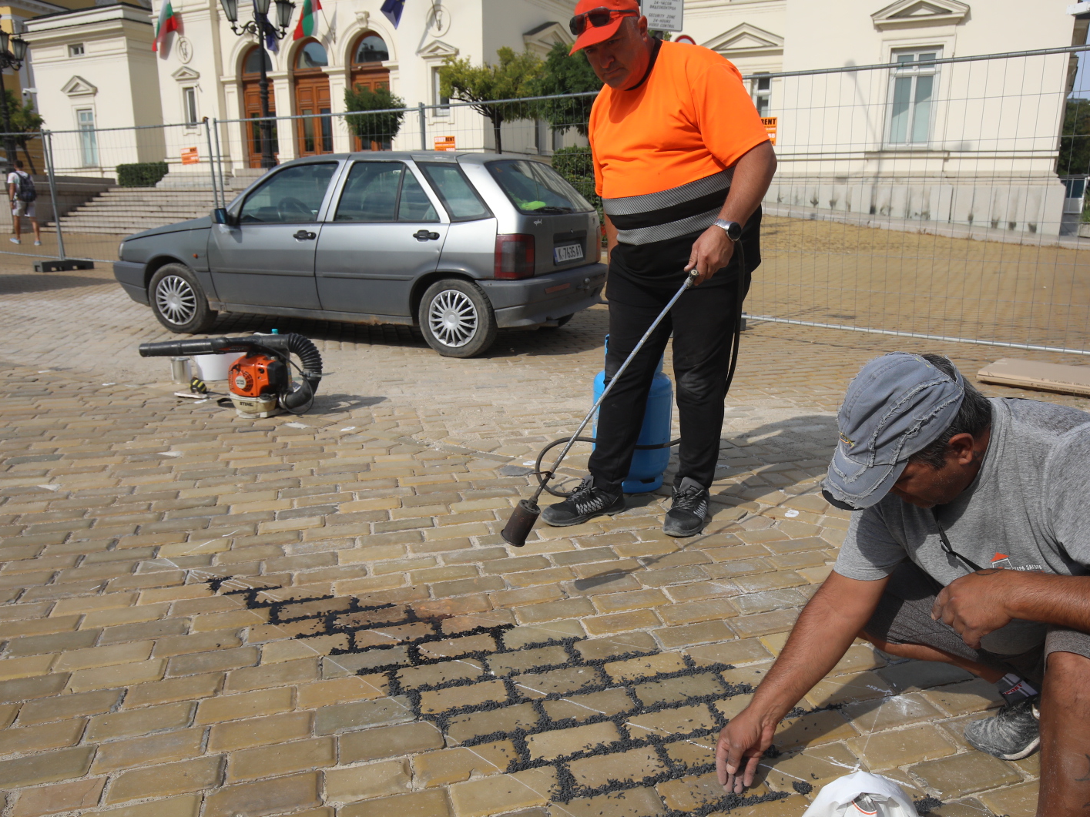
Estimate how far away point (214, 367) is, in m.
5.895
